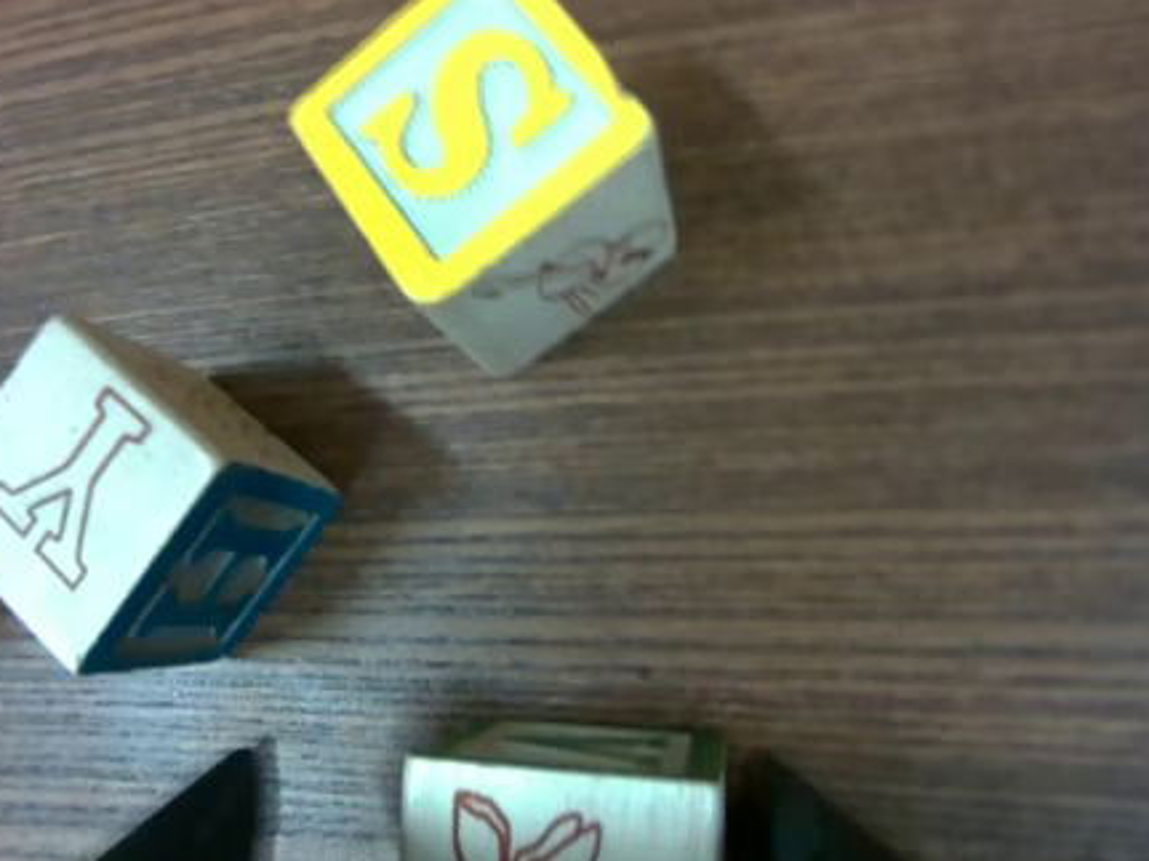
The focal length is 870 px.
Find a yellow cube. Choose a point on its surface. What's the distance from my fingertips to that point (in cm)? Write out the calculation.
Where the fingertips would meet: pixel (504, 792), depth ≈ 9.5 cm
Yellow cube: pixel (475, 131), depth ≈ 8.7 cm
Forward = object depth - fingertip depth = 8.7 - 9.5 = -0.8 cm
Right of the fingertips ≈ -0.3 cm
Down from the fingertips ≈ -6.9 cm
Distance = √(forward² + right² + down²) = √((-0.8)² + (-0.3)² + (-6.9)²) = 7.0 cm
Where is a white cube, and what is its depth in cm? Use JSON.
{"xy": [131, 513], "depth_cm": 9.3}
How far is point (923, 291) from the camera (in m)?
0.105
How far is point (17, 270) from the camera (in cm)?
14.1
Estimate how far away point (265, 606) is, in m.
0.120
